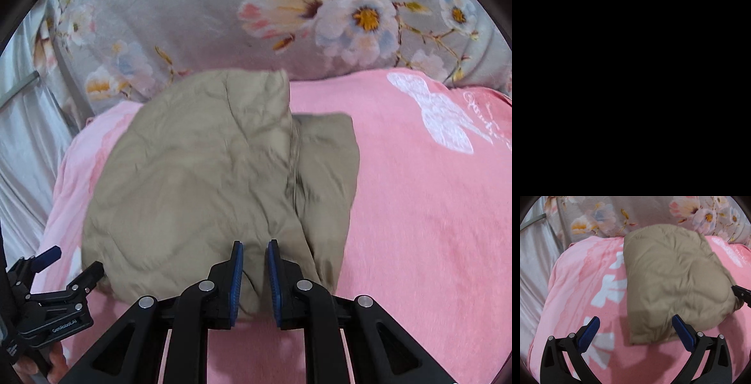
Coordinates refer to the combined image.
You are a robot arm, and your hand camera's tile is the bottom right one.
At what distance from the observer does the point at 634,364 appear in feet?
0.37

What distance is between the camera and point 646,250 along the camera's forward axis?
154 millimetres

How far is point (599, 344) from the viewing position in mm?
145

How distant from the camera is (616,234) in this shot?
0.44 metres

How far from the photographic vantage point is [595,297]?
227mm

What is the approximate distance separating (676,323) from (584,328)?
0.11 metres

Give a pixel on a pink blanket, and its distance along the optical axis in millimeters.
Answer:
[580,282], 293 millimeters

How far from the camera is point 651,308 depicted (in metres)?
0.11

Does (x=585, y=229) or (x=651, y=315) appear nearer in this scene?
(x=651, y=315)

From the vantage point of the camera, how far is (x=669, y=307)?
11.2cm

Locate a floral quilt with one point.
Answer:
[612, 213]

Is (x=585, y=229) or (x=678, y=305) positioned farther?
(x=585, y=229)

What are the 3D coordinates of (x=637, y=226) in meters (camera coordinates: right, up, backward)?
(0.009, 0.340, -0.390)

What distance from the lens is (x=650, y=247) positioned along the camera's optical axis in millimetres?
156

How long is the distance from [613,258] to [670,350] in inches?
13.97

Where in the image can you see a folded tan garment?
(676, 282)

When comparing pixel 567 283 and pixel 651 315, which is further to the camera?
pixel 567 283

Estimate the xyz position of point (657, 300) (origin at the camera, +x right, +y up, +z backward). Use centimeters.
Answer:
(2.9, -1.5, -11.5)

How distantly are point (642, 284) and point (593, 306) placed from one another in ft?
0.49

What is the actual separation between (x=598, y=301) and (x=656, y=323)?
0.16 meters
